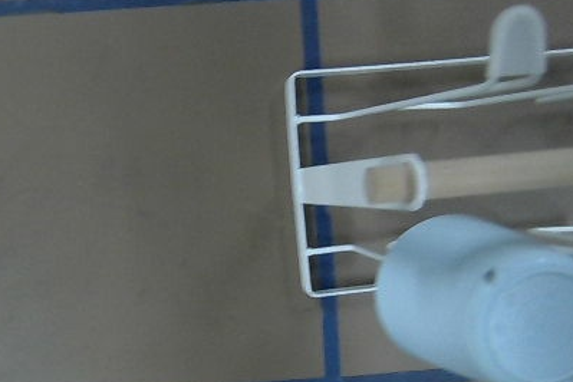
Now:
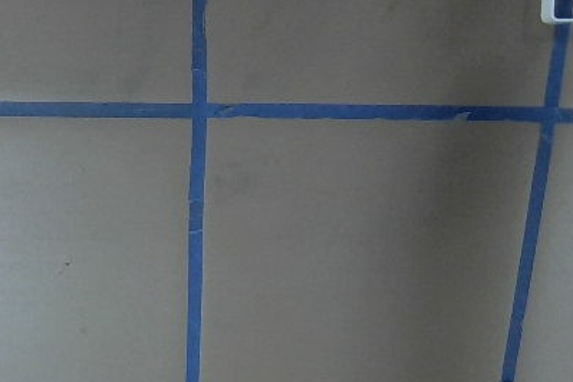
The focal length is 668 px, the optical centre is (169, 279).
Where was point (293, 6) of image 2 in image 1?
[36, 301]
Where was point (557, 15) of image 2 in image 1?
[317, 288]
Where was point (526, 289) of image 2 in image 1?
out of view
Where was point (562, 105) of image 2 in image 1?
[344, 373]
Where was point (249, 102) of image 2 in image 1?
out of view
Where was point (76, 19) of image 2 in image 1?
out of view
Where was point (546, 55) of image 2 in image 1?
[317, 325]
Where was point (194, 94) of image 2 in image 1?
out of view
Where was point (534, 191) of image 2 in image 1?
out of view
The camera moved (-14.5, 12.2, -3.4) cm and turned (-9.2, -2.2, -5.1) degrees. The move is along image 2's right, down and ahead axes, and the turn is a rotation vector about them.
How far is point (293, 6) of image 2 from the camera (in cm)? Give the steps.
Match in image 1: (36, 301)
Lens distortion: small
With the camera's turn undone = (36, 301) rotated by (9.2, 2.2, 5.1) degrees = (65, 183)
Disparity in x = 65 - 293 = -228 px
Pixels from centre = 65 - 169 = -104 px
Depth = (focal length * move right - pixels from centre * move ahead) / disparity = (668 * (-14.5) - (-104) * (-3.4)) / (-228) = (-9686 - 353.6) / (-228) = -10039.6 / (-228) = 44.0 cm
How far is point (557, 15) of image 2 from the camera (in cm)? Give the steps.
Match in image 1: (317, 288)
Lens distortion: small
With the camera's turn undone = (317, 288) rotated by (9.2, 2.2, 5.1) degrees = (349, 194)
Disparity in x = 349 - 557 = -208 px
Pixels from centre = 349 - 169 = 180 px
Depth = (focal length * move right - pixels from centre * move ahead) / disparity = (668 * (-14.5) - 180 * (-3.4)) / (-208) = (-9686 - (-612)) / (-208) = -9074 / (-208) = 43.6 cm
